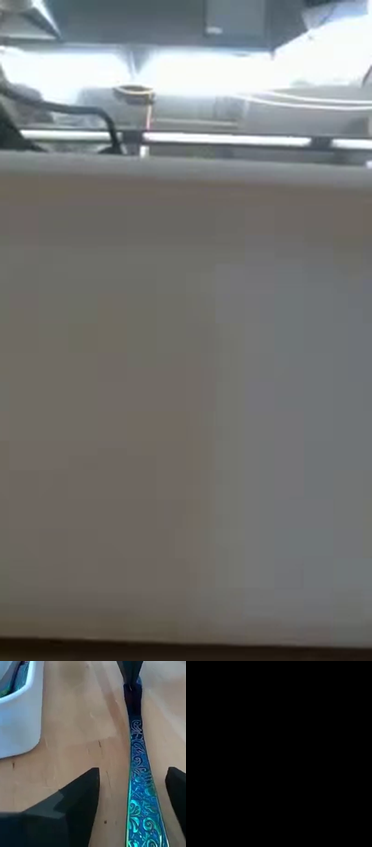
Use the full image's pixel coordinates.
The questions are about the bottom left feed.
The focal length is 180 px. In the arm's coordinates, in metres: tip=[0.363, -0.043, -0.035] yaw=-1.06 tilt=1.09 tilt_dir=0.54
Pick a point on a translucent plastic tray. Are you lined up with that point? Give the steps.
Translucent plastic tray: pixel (1, 718)
Where the gripper would land if it went straight down: (135, 777)
Gap right in the image ≈ -0.077 m
Gap up in the image ≈ 0.024 m
Image right, in the arm's axes = (cos(yaw), sin(yaw)) = (cos(-1.06), sin(-1.06)) = (0.489, -0.872)
Image up, in the arm's axes = (-sin(yaw), cos(yaw)) = (0.872, 0.489)
Move = gap right × image right + gap up × image up = -0.077 × (0.489, -0.872) + 0.024 × (0.872, 0.489) = (-0.017, 0.079) m
New position = tip + move = (0.363, -0.043) + (-0.017, 0.079) = (0.346, 0.036) m
Length of the move = √((-0.017)² + 0.079²) = 0.081 m
Lined up (within 0.02 m)? 0.081 ≥ 0.02, so no
